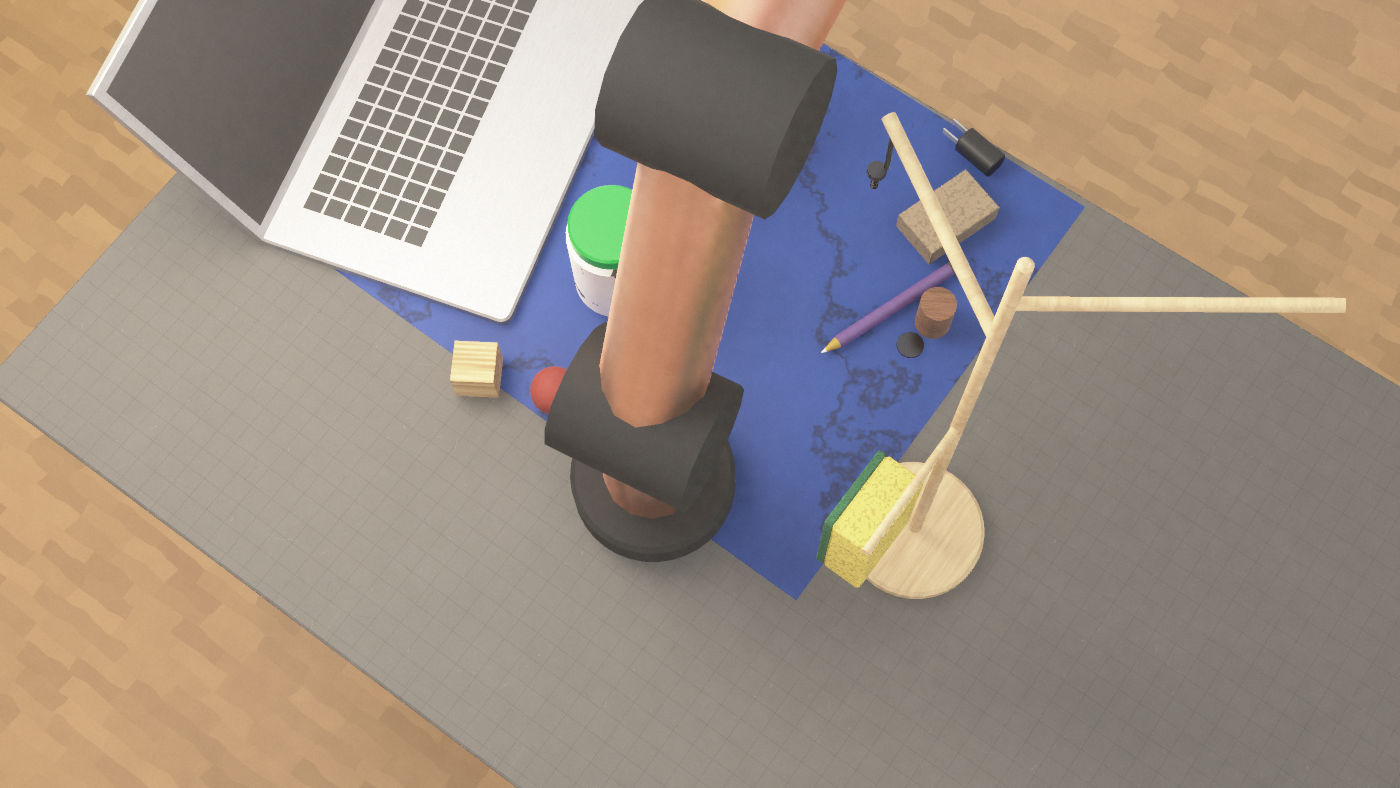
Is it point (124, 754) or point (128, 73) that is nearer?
point (128, 73)

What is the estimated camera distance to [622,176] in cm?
140.7

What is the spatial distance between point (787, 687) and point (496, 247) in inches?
17.50

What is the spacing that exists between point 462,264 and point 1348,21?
66.52 inches

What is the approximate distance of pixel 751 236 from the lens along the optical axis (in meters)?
1.386

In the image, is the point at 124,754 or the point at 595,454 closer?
the point at 595,454

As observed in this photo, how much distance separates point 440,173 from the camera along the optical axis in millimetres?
1396

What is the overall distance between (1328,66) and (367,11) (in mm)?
1609

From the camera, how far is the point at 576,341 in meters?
1.355

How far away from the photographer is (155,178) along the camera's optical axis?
2.404m

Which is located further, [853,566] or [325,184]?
[325,184]

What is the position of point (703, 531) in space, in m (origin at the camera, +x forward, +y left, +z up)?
(1.262, -0.003, -0.108)

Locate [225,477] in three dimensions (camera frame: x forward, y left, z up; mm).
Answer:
(1319, 389, -68)

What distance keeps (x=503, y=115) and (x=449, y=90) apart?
0.181ft

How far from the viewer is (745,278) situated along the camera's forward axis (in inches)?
54.02

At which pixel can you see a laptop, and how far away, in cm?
(375, 127), 141.4 cm

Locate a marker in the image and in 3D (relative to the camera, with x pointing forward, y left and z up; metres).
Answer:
[890, 307], at (1.349, -0.160, 0.073)

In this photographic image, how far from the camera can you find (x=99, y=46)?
2484 millimetres

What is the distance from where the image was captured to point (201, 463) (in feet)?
4.341
